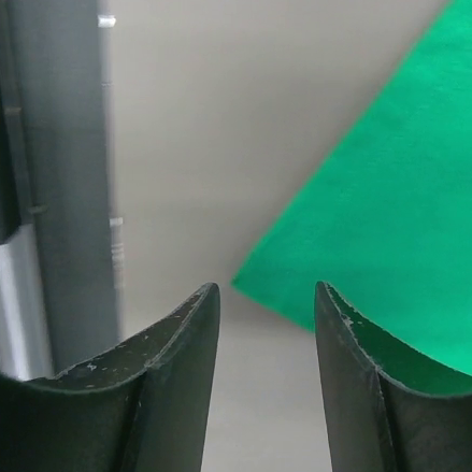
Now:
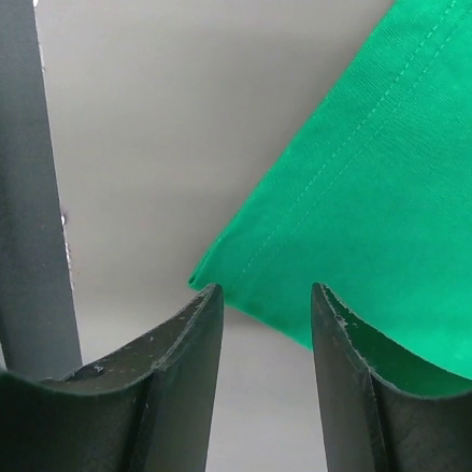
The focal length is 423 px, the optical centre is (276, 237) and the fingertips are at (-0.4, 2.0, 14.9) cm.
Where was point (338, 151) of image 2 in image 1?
[376, 160]
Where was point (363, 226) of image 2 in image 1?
[396, 232]
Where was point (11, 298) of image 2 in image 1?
[59, 295]
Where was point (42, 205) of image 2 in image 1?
[94, 211]
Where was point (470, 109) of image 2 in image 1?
out of view
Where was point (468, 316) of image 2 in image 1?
out of view
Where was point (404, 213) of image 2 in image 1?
[435, 220]
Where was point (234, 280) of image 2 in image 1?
[274, 283]
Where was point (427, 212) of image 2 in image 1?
[456, 220]
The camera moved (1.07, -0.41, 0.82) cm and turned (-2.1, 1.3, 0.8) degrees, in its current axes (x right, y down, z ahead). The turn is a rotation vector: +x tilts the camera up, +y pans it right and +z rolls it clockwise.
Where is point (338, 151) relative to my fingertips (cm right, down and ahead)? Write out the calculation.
In image 1: (376, 160)
Lens distortion: small
Corrected for the turn = (376, 160) rotated by (2.1, -1.3, -0.8) degrees = (365, 143)
Shift in x = 365 - 338 = 27 px
Pixels from centre = 365 - 276 = 89 px
Depth = (focal length · move right - pixels from centre · move ahead) / shift = (423 · 1.07 - 89 · 0.82) / 27 = (452.61 - 72.98) / 27 = 379.63 / 27 = 14.1 cm
Right of the camera = (x - centre x) · depth / focal length = (338 - 276) · 14.1 / 423 = 2.1 cm
Down from the camera = (y - centre y) · depth / focal length = (151 - 237) · 14.1 / 423 = -2.9 cm
From the fingertips = (right, down, depth) - fingertips = (2.1, -2.9, 14.1) - (-0.4, 2.0, 14.9) = (2.5, -4.9, -0.8) cm
Would the fingertips close on that exact spot? no
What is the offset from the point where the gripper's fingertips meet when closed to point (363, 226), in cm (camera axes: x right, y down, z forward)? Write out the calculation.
In image 1: (396, 232)
Lens distortion: small
Corrected for the turn = (396, 232) rotated by (2.1, -1.3, -0.8) degrees = (386, 215)
Shift in x = 386 - 363 = 23 px
Pixels from centre = 386 - 276 = 110 px
Depth = (focal length · move right - pixels from centre · move ahead) / shift = (423 · 1.07 - 110 · 0.82) / 23 = (452.61 - 90.2) / 23 = 362.41 / 23 = 15.8 cm
Right of the camera = (x - centre x) · depth / focal length = (363 - 276) · 15.8 / 423 = 3.2 cm
Down from the camera = (y - centre y) · depth / focal length = (226 - 237) · 15.8 / 423 = -0.4 cm
From the fingertips = (right, down, depth) - fingertips = (3.2, -0.4, 15.8) - (-0.4, 2.0, 14.9) = (3.6, -2.4, 0.9) cm
Would the fingertips close on that exact spot? no
